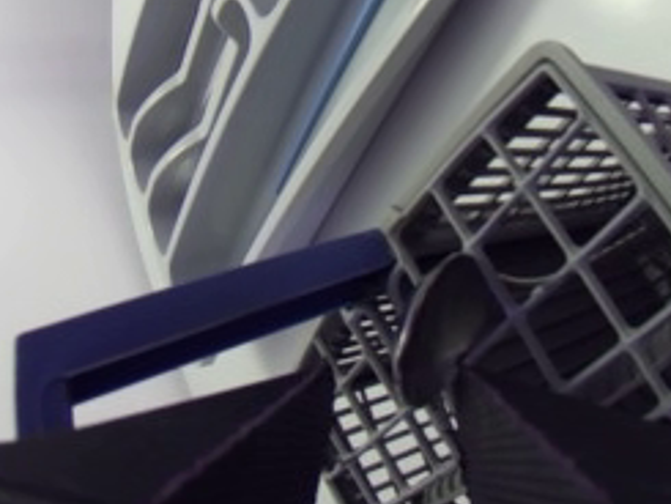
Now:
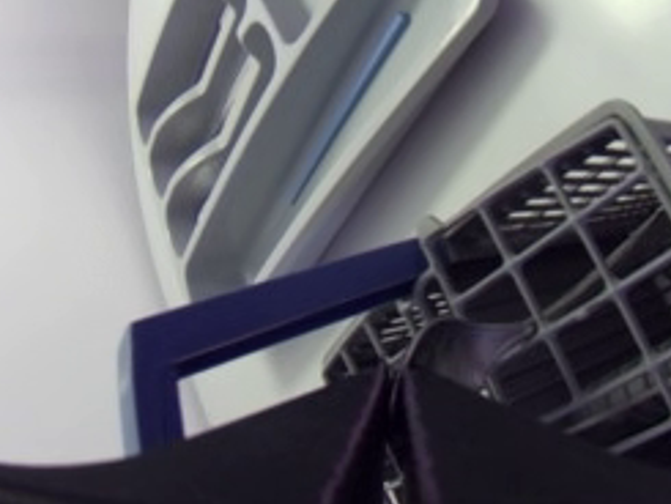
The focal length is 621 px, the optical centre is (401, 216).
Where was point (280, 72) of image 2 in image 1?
[256, 48]
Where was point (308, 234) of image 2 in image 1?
[288, 223]
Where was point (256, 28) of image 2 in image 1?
[230, 5]
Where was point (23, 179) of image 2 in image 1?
[9, 183]
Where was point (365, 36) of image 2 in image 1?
[345, 5]
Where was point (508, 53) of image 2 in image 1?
[496, 11]
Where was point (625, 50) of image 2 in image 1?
out of view
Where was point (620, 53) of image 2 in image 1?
out of view
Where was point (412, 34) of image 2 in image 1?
out of view
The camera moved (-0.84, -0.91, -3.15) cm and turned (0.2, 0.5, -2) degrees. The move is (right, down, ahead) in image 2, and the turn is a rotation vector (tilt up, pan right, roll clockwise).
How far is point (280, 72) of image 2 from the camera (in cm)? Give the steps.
In image 1: (256, 48)
Lens distortion: too large to triangulate
Estimated depth ~ 36.9 cm
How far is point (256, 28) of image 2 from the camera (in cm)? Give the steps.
In image 1: (230, 5)
Lens distortion: too large to triangulate
Estimated depth ~ 40.3 cm
